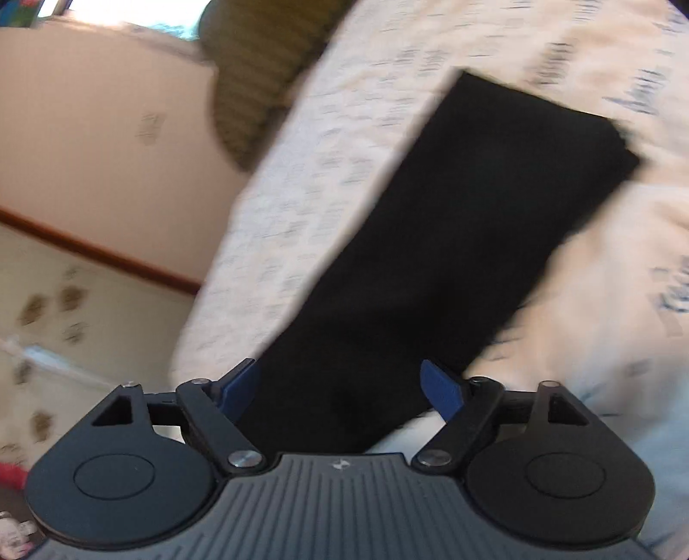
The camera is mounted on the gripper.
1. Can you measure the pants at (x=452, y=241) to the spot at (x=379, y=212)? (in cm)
Just about 6.5 cm.
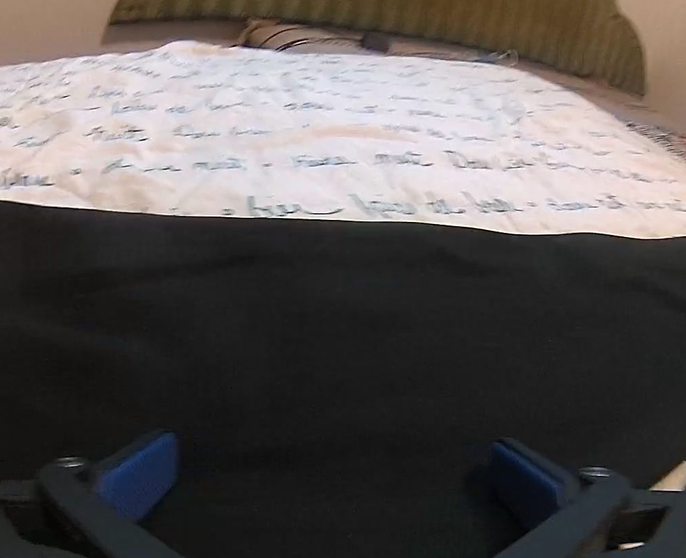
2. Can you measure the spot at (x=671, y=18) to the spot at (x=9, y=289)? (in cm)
Just about 252.9 cm.
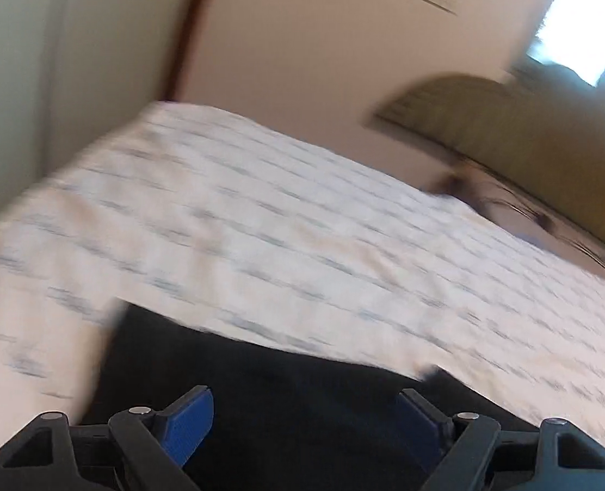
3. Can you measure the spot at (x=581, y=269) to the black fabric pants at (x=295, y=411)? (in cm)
Just about 94.1 cm.
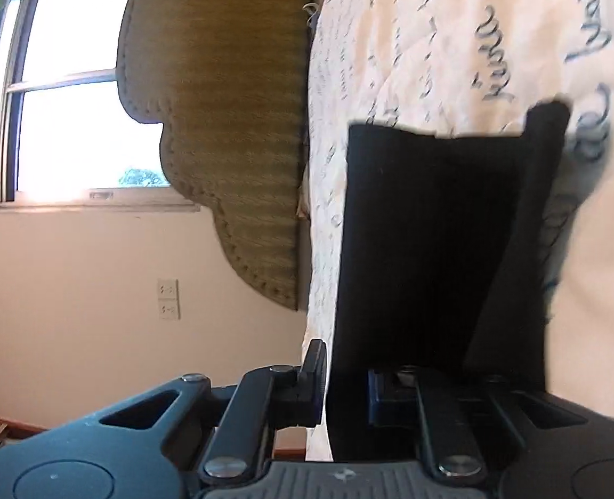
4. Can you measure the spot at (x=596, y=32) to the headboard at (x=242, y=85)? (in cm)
Just about 146.4 cm.
